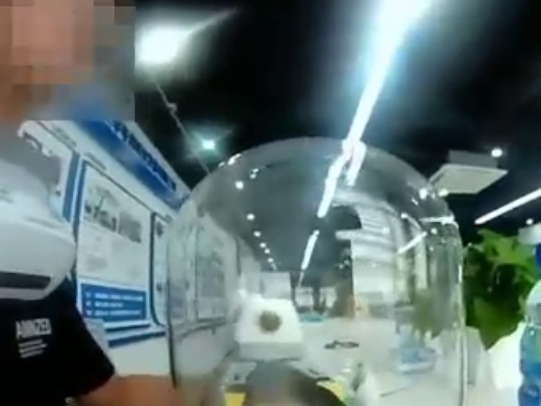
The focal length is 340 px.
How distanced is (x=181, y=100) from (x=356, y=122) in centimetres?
170.8

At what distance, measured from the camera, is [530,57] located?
1.95m

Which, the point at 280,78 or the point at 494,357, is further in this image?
the point at 280,78

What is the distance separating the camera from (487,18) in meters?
1.80

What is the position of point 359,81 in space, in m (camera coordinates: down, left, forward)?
(-1.090, -0.719, 2.728)

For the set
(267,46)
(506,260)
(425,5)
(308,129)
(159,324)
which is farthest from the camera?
(308,129)

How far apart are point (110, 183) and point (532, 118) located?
3.81 meters

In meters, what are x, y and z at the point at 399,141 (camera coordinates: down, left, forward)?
(-0.728, -1.381, 3.501)

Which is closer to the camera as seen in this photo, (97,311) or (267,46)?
(97,311)

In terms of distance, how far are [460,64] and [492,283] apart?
253.0cm

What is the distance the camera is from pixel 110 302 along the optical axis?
6.964 ft

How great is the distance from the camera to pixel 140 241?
2.79 m

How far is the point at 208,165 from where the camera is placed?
14.073 feet

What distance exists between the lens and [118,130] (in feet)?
8.12

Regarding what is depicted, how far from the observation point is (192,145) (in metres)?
3.87

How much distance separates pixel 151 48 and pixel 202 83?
62.9 centimetres

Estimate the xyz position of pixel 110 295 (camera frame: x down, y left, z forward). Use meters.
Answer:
(0.589, 1.164, 2.138)

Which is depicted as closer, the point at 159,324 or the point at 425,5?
the point at 425,5

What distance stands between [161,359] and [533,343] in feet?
10.46

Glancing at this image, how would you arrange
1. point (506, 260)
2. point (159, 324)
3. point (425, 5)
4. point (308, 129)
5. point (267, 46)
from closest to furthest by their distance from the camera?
point (506, 260), point (425, 5), point (267, 46), point (159, 324), point (308, 129)

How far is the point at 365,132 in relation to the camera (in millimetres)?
3443

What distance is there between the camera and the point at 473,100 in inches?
104.05

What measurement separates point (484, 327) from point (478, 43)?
8.176ft
